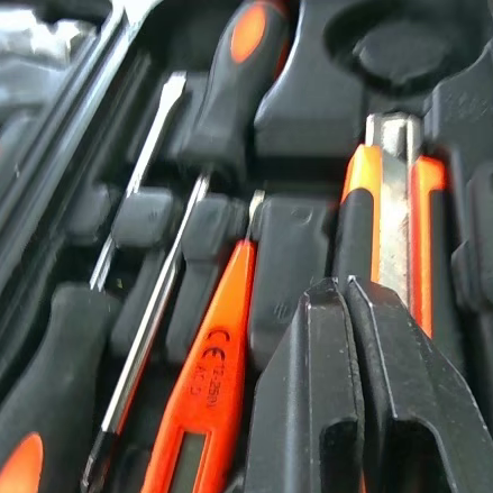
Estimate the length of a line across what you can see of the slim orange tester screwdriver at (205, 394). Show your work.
Physical size ≈ 1.7 cm
Edges: (175, 385), (242, 405)
Size in the image = √((242 - 175)² + (405 - 385)²) = 70 px
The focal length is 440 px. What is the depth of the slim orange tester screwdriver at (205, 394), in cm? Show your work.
Depth = focal length × physical size / size in the image = 440 × 1.7 / 70 = 10.7 cm
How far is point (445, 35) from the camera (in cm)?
15.6
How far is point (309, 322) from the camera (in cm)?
7.2
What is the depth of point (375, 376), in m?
0.063
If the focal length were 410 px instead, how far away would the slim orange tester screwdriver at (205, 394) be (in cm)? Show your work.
Depth = focal length × physical size / size in the image = 410 × 1.7 / 70 = 10.0 cm
